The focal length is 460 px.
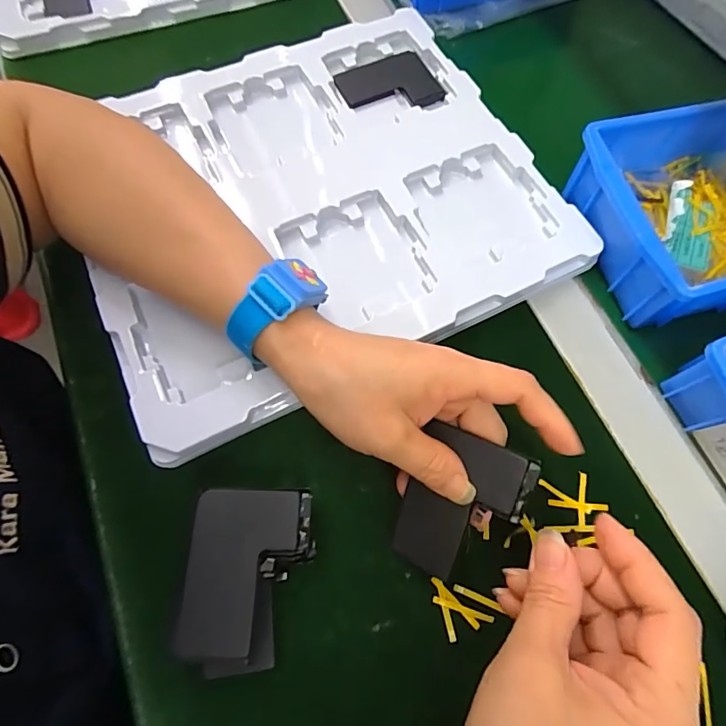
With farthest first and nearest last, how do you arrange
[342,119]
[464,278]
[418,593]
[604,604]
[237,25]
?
[237,25] → [342,119] → [464,278] → [418,593] → [604,604]

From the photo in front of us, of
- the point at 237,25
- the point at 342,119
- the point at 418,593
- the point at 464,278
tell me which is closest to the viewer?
the point at 418,593

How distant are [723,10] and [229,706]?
0.67m

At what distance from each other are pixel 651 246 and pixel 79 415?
1.167 feet

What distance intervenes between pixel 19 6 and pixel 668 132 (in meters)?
0.54

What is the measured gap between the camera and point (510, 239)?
0.32 m

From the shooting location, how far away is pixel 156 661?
23.8 centimetres

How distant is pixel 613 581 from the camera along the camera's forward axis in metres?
0.19

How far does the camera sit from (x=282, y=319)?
0.23 metres

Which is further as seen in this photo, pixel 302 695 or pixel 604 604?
pixel 302 695

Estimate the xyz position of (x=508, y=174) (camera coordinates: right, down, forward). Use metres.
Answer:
(0.112, -0.145, 0.343)

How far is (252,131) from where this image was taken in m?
0.36

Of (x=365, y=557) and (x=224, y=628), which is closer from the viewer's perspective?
(x=224, y=628)

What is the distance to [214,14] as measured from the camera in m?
0.41

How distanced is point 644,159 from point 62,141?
38.3 cm

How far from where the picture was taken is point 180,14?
400 mm

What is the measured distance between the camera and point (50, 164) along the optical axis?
24.4 centimetres

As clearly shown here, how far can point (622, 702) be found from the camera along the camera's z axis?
0.15 m

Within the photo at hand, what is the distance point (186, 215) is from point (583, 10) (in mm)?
454

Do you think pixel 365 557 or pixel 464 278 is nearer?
pixel 365 557

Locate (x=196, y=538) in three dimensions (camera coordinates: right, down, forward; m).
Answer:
(-0.087, 0.091, 0.244)

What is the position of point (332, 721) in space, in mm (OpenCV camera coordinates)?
(-15, 180, 236)

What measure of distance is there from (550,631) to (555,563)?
0.03 metres
